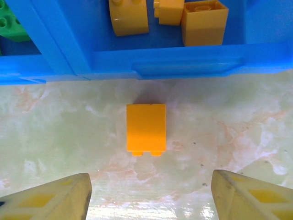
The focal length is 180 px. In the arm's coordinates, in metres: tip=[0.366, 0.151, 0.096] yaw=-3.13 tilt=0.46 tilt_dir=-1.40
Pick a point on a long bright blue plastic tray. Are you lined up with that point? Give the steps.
Long bright blue plastic tray: pixel (183, 63)
Where the gripper would land: (155, 156)
Error right in the image ≈ 0.022 m
Error up in the image ≈ 0.067 m
Image right, in the arm's axes = (cos(yaw), sin(yaw)) = (cos(-3.13), sin(-3.13)) = (-1.000, -0.012)
Image up, in the arm's axes = (-sin(yaw), cos(yaw)) = (0.012, -1.000)
Move = error right · image right + error up · image up = 0.022 · (-1.000, -0.012) + 0.067 · (0.012, -1.000) = (-0.021, -0.067) m
Target = tip + move = (0.366, 0.151) + (-0.021, -0.067) = (0.345, 0.084) m
Length of the move = √((-0.021)² + (-0.067)²) = 0.070 m
Lined up (within 0.02 m)? 0.070 ≥ 0.02, so no
